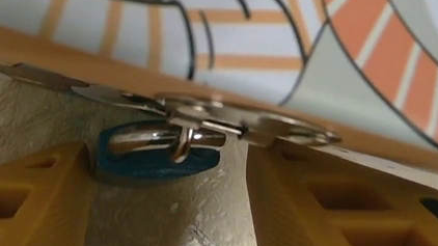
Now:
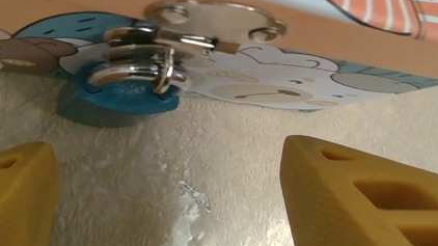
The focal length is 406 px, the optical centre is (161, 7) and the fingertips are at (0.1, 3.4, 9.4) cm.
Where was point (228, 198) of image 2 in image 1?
out of view
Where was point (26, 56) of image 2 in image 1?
[35, 78]
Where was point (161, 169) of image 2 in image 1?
[171, 209]
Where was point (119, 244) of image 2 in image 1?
out of view
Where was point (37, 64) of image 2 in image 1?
[48, 85]
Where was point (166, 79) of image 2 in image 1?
[185, 144]
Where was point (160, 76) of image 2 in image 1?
[178, 141]
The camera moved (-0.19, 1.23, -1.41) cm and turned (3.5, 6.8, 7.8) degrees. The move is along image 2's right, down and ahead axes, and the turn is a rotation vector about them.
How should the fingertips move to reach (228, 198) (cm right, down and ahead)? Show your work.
Match in image 1: out of view, so can't triangulate
Depth by eye ≈ 11.8 cm
Right of the camera = (x − centre x) × depth ÷ focal length = (228 − 161) × 11.8 ÷ 406 = 1.9 cm
Down from the camera = (y − centre y) × depth ÷ focal length = (198 − 7) × 11.8 ÷ 406 = 5.6 cm
Offset = (right, down, depth) − fingertips = (1.9, 5.6, 11.8) − (0.1, 3.4, 9.4) = (1.8, 2.2, 2.4) cm
If I closed now, would that point be between the fingertips? no
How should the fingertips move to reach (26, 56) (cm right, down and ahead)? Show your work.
Match in image 1: (35, 78)
Lens distortion: small
Without the rotation = (35, 78) rotated by (-3.5, -6.8, -7.8) degrees = (-9, 129)
Disparity in y = 129 − 56 = 73 px
Pixels from centre = 129 − 7 = 122 px
Depth = (focal length × move down − pixels from centre × move ahead) ÷ disparity = (406 × 1.23 − 122 × (-1.41)) ÷ 73 = (499.38 − (-172.02)) ÷ 73 = 671.4 ÷ 73 = 9.2 cm
Right of the camera = (x − centre x) × depth ÷ focal length = (26 − 161) × 9.2 ÷ 406 = -3.1 cm
Down from the camera = (y − centre y) × depth ÷ focal length = (56 − 7) × 9.2 ÷ 406 = 1.1 cm
Offset = (right, down, depth) − fingertips = (-3.1, 1.1, 9.2) − (0.1, 3.4, 9.4) = (-3.2, -2.3, -0.2) cm
If I closed now, would that point be between the fingertips? no
